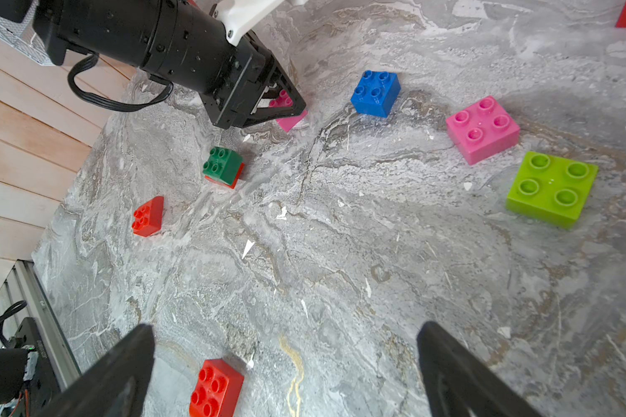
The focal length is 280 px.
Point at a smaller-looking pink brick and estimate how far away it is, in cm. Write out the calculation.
Location: (484, 132)
Endpoints: (470, 106), (495, 153)
Size in the image = √((495 - 470)² + (153 - 106)²) = 53 px
True size ≈ 3.6 cm
Depth = focal length · true size / size in the image = 280 · 3.6 / 53 = 19.0 cm
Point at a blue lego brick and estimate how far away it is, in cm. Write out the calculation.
Location: (377, 90)
Endpoints: (354, 89), (397, 96)
Size in the image = √((397 - 354)² + (96 - 89)²) = 44 px
True size ≈ 3.9 cm
Depth = focal length · true size / size in the image = 280 · 3.9 / 44 = 24.8 cm
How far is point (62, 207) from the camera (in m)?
0.612
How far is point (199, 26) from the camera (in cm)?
20.6
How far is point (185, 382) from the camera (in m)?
0.270
